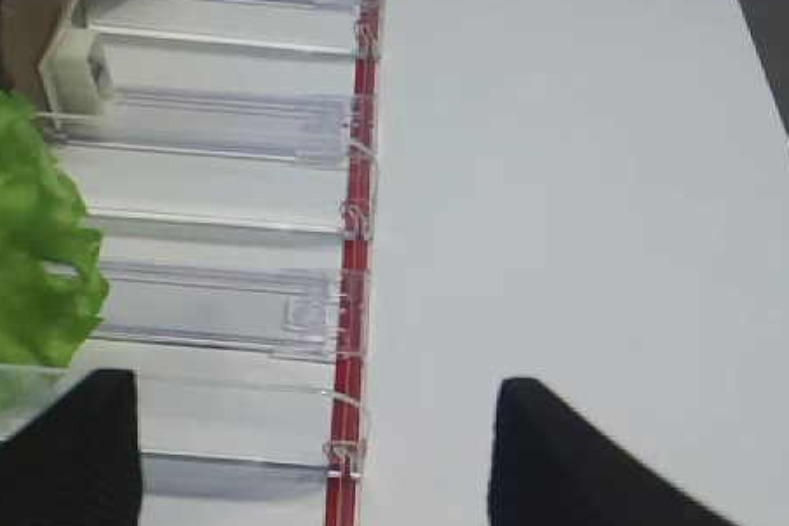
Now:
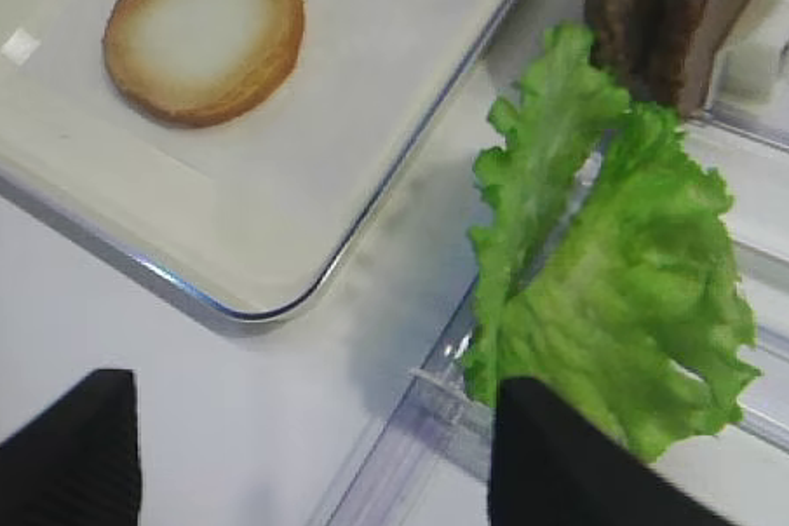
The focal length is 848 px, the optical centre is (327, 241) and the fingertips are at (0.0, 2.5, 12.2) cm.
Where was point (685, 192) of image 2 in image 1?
[0, 114]
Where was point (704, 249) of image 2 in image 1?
[27, 151]
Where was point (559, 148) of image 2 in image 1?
out of view
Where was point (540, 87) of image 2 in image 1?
out of view
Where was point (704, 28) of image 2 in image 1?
[10, 34]
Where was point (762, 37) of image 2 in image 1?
[69, 52]
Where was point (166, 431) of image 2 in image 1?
out of view
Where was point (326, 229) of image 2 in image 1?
out of view
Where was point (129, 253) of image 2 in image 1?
out of view
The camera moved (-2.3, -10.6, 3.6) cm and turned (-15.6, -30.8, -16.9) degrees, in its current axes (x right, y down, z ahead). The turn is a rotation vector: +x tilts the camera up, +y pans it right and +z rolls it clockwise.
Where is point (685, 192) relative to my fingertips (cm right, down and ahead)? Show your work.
Match in image 1: (0, 114)
Lens distortion: small
Without the rotation = (0, 114) rotated by (15.6, 30.8, 16.9) degrees = (551, -156)
Disparity in y = -156 - 192 = -348 px
Pixels from centre = -156 - 241 = -397 px
Depth = (focal length * move down - pixels from centre * move ahead) / disparity = (848 * (-10.6) - (-397) * 3.6) / (-348) = (-8988.8 - (-1429.2)) / (-348) = -7559.6 / (-348) = 21.7 cm
Right of the camera = (x - centre x) * depth / focal length = (685 - 327) * 21.7 / 848 = 9.2 cm
Down from the camera = (y - centre y) * depth / focal length = (192 - 241) * 21.7 / 848 = -1.3 cm
From the fingertips = (right, down, depth) - fingertips = (9.2, -1.3, 21.7) - (0.0, 2.5, 12.2) = (9.2, -3.8, 9.5) cm
Between the fingers? no
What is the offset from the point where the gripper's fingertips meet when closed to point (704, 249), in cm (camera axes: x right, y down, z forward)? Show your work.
Match in image 1: (27, 151)
Lens distortion: small
Without the rotation = (27, 151) rotated by (15.6, 30.8, 16.9) degrees = (566, -111)
Disparity in y = -111 - 249 = -360 px
Pixels from centre = -111 - 241 = -352 px
Depth = (focal length * move down - pixels from centre * move ahead) / disparity = (848 * (-10.6) - (-352) * 3.6) / (-360) = (-8988.8 - (-1267.2)) / (-360) = -7721.6 / (-360) = 21.4 cm
Right of the camera = (x - centre x) * depth / focal length = (704 - 327) * 21.4 / 848 = 9.5 cm
Down from the camera = (y - centre y) * depth / focal length = (249 - 241) * 21.4 / 848 = 0.2 cm
From the fingertips = (right, down, depth) - fingertips = (9.5, 0.2, 21.4) - (0.0, 2.5, 12.2) = (9.5, -2.3, 9.2) cm
Between the fingers? no
